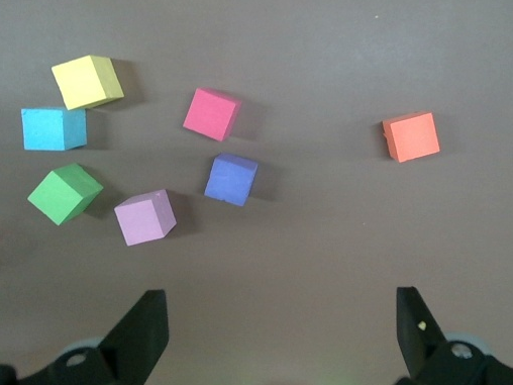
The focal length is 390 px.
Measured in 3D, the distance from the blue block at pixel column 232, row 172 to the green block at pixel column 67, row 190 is 25 centimetres.
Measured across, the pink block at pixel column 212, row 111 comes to 7 centimetres.
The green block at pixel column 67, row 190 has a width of 8 centimetres.
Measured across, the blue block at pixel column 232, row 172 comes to 6 centimetres.
